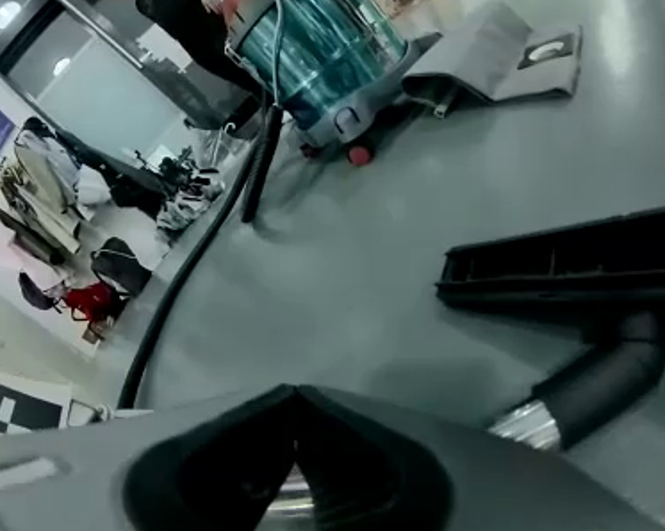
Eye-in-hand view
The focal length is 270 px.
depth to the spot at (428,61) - 375 millimetres
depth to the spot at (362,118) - 427 millimetres
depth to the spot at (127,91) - 1815 millimetres
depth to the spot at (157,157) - 2189 millimetres
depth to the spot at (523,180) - 241 millimetres
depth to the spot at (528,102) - 293 millimetres
